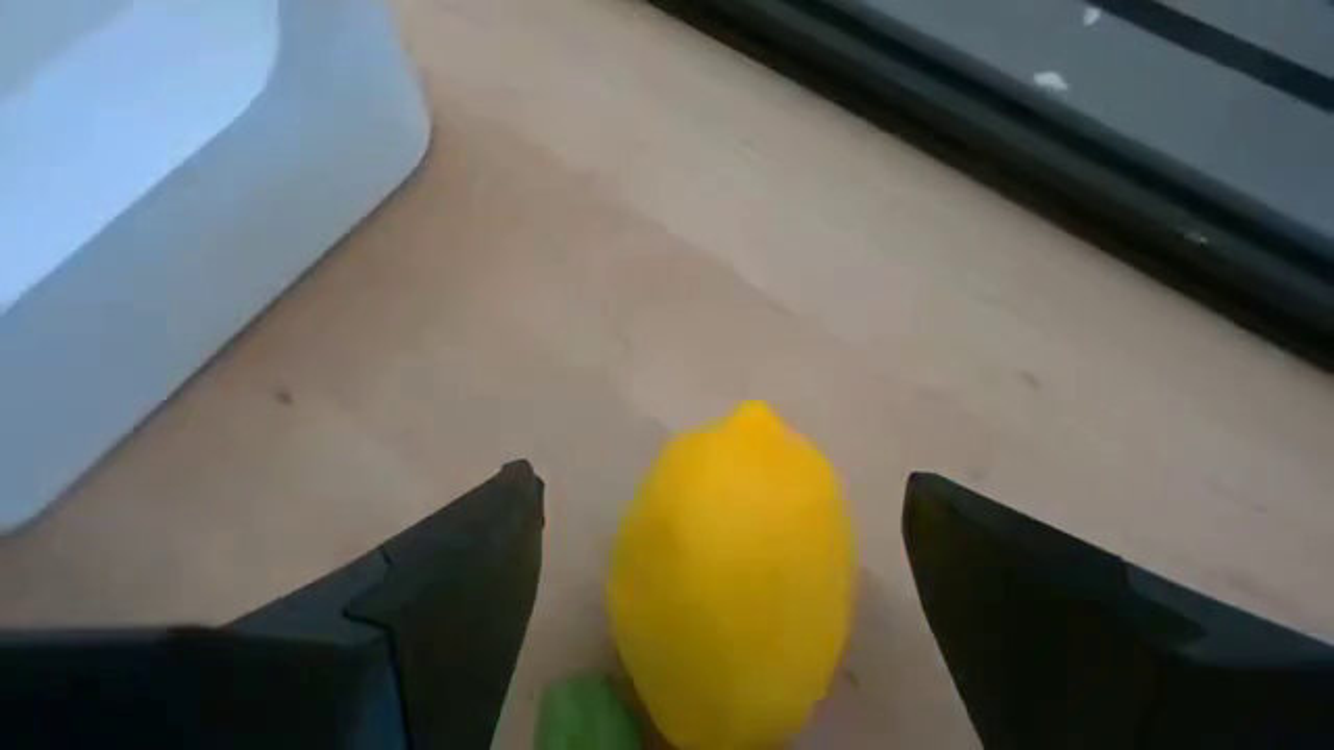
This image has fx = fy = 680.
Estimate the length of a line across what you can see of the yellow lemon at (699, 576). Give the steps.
Real size: about 4.6 cm
Edges: (611, 576), (853, 576)
Apparent size = 853 - 611 = 242 px
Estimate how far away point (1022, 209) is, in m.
0.185
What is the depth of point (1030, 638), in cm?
7.6
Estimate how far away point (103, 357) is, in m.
0.158
